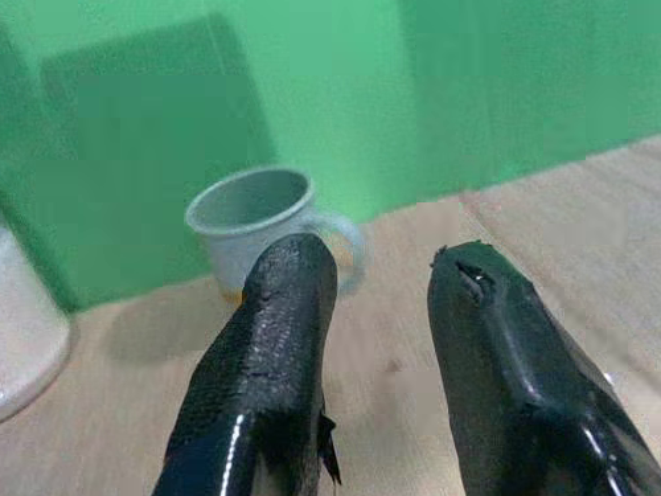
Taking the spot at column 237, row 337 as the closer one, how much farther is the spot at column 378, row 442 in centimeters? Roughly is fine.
20

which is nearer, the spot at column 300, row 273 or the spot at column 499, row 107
spot at column 300, row 273

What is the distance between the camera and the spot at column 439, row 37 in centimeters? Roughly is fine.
39

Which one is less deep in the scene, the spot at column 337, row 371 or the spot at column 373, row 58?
spot at column 337, row 371

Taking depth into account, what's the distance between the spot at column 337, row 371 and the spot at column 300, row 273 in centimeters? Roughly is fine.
25

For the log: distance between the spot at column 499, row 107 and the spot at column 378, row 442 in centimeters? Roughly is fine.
29

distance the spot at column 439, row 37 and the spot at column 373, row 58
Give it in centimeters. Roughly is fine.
5

